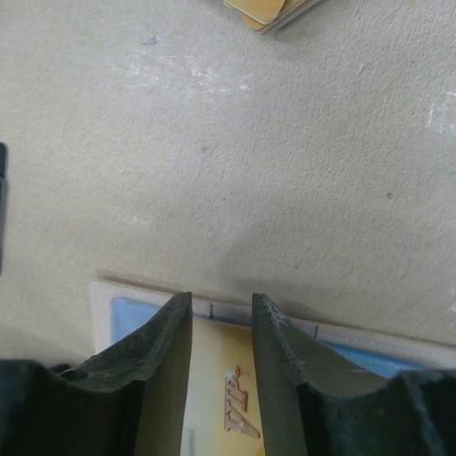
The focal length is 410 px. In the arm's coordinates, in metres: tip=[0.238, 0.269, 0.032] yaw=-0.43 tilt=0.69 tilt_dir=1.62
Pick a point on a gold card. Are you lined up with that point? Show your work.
Gold card: at (218, 389)
Going straight down, the gripper lands at: (239, 288)
Offset right in the picture ~ -0.006 m
Offset up in the picture ~ -0.044 m
Picture right, in the arm's axes = (cos(yaw), sin(yaw)) = (cos(-0.43), sin(-0.43)) = (0.909, -0.417)
Picture up, in the arm's axes = (-sin(yaw), cos(yaw)) = (0.417, 0.909)
Move = offset right * picture right + offset up * picture up = -0.006 * (0.909, -0.417) + (-0.044) * (0.417, 0.909) = (-0.024, -0.037) m
New position = tip + move = (0.238, 0.269) + (-0.024, -0.037) = (0.214, 0.232) m
Distance to move = sqrt((-0.024)**2 + (-0.037)**2) = 0.044 m
Lined up (within 0.02 m)? 0.044 >= 0.02, so no
